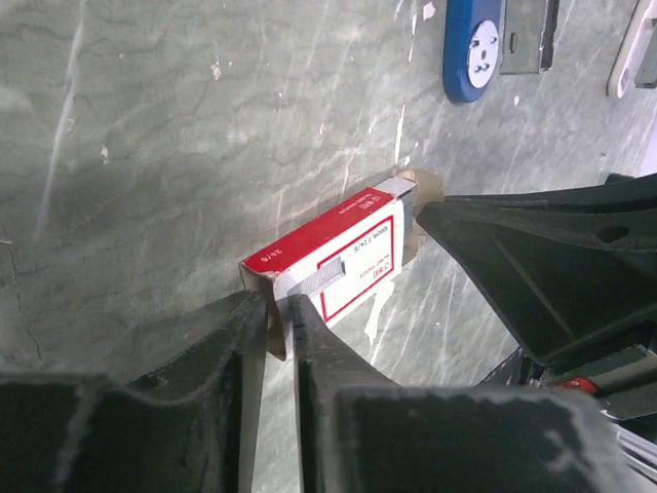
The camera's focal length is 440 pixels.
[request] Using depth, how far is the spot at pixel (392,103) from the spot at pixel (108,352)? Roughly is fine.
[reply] roughly 14 cm
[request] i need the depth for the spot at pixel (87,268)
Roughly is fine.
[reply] roughly 11 cm
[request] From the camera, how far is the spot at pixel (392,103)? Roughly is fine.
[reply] roughly 18 cm
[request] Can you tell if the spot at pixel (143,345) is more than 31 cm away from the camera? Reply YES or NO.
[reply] NO
